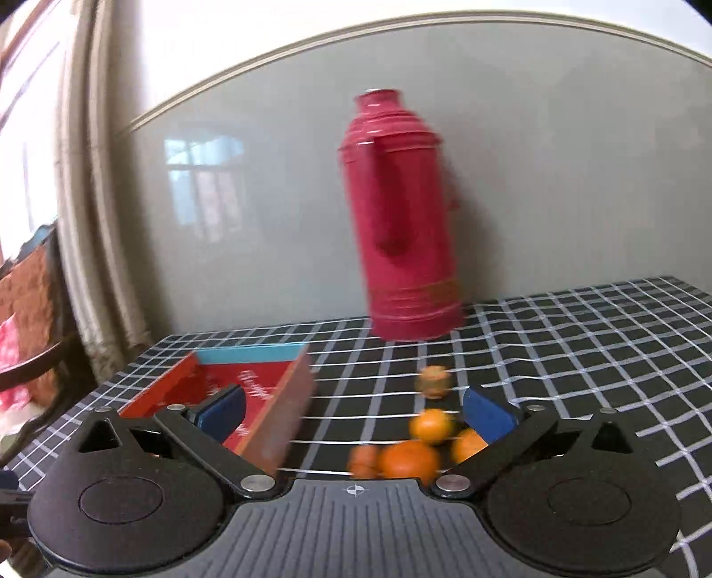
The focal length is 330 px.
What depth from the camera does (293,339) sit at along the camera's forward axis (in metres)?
0.55

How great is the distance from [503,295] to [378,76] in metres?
0.45

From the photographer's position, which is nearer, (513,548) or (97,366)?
(513,548)

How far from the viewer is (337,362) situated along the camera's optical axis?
444 millimetres

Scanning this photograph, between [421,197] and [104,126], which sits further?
[104,126]

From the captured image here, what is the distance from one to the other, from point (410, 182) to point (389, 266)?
115mm

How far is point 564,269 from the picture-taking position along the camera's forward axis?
515 millimetres

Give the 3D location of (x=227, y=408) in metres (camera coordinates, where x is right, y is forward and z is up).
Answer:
(-0.046, 0.109, -0.036)

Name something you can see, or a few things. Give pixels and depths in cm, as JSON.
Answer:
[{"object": "oranges", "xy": [410, 458], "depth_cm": 20.7}]

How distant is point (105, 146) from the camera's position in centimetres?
55.0

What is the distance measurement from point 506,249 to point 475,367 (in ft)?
0.89

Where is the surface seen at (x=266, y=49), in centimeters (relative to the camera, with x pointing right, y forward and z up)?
(-17.7, 50.1, 52.0)

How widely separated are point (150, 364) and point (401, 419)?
0.49 m

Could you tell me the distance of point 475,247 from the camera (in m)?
0.54

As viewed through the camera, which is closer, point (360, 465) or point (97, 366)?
point (360, 465)

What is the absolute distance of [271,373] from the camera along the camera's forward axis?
0.39 meters

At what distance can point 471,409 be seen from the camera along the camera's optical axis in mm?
117

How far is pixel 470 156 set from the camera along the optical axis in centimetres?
49.6
